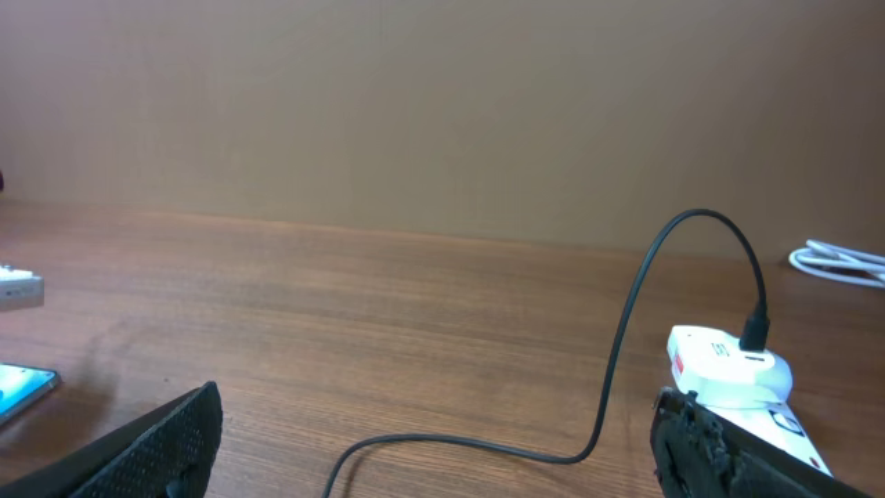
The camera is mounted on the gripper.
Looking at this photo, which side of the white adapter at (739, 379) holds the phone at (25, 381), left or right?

left

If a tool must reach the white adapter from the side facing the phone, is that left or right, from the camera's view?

left

